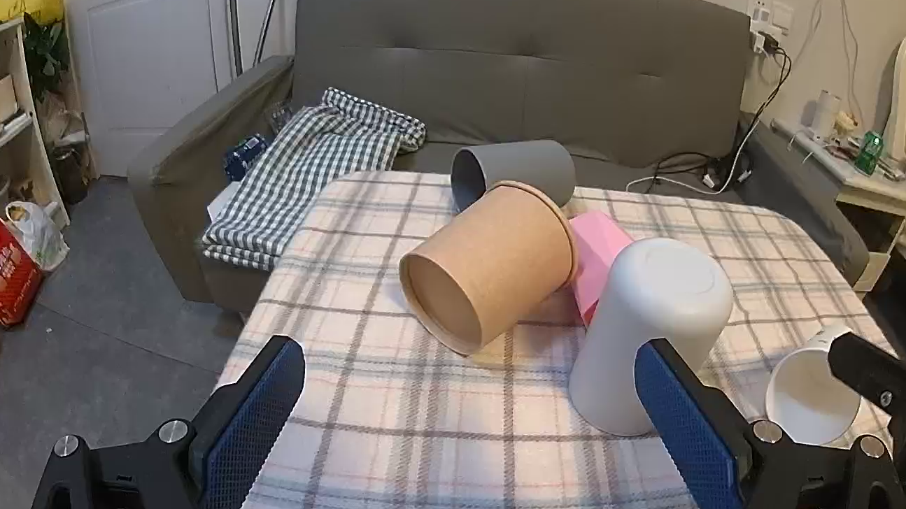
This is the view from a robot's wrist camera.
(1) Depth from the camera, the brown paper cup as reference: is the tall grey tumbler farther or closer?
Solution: Farther
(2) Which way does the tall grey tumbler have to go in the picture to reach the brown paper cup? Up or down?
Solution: Down
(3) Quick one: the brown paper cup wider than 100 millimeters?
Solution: No
